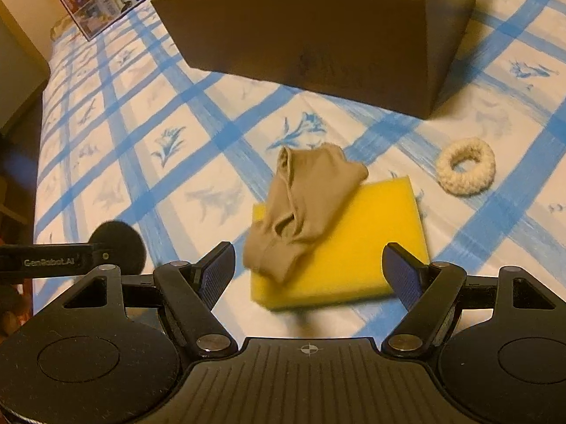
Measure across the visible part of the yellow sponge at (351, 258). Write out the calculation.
Physical size: about 10.0 cm
Endpoints: (290, 307), (417, 207)
Size in pixels = sqrt((417 - 290)^2 + (307 - 207)^2) = 162 px
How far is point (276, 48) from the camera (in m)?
0.30
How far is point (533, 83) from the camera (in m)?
0.26
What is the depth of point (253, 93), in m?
0.35
